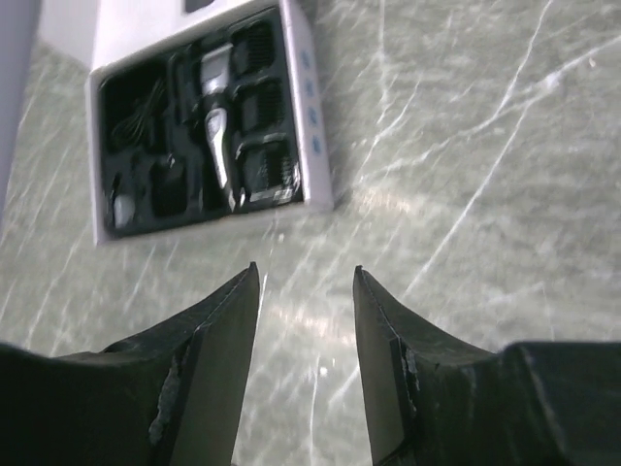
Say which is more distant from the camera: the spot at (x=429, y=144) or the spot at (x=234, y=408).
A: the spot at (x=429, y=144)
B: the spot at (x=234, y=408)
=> A
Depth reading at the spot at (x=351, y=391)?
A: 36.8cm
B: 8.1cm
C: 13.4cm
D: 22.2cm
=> A
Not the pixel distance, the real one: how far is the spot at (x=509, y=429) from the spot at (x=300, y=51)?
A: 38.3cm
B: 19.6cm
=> A
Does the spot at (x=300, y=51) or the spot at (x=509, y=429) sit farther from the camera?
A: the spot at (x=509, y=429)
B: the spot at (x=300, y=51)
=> B
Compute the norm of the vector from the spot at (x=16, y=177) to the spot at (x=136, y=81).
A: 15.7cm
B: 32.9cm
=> B
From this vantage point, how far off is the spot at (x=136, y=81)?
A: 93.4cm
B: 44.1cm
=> B
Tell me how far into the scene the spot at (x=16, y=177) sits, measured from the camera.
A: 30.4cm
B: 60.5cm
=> B
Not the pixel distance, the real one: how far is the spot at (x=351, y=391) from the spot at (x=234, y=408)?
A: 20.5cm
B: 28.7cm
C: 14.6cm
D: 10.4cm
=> B
